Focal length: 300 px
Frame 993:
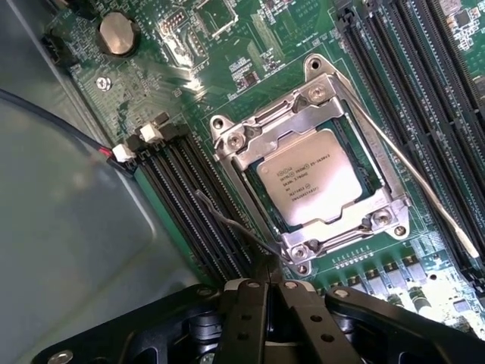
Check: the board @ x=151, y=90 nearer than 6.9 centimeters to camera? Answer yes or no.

No.

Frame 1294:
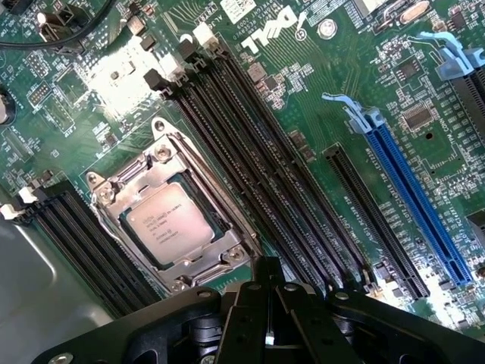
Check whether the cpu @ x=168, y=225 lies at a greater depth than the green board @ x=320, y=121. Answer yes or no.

Yes.

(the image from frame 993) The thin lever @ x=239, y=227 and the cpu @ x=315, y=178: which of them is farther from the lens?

The thin lever.

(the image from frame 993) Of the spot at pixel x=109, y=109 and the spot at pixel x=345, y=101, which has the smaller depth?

The spot at pixel x=345, y=101.

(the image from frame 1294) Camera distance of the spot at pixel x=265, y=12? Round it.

13 centimeters.

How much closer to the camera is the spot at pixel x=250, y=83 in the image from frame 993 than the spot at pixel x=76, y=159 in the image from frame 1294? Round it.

3 centimeters.

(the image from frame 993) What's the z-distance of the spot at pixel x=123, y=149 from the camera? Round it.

16 centimeters.

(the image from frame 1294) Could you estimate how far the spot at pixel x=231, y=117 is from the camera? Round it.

15 centimeters.

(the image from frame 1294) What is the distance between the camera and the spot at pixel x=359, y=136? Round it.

14 centimeters.

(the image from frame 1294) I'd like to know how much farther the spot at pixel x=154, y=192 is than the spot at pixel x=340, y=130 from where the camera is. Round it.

2 centimeters.

